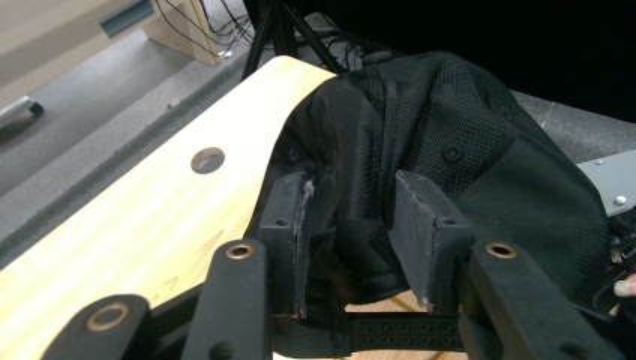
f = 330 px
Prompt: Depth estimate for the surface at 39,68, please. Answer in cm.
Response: approx. 109.2 cm

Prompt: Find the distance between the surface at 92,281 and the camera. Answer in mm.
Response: approx. 374 mm

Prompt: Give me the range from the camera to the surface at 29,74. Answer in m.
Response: approx. 1.076 m

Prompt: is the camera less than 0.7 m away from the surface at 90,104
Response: no

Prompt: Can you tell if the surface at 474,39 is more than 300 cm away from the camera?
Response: no

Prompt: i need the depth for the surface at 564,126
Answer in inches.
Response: approx. 47.5 in

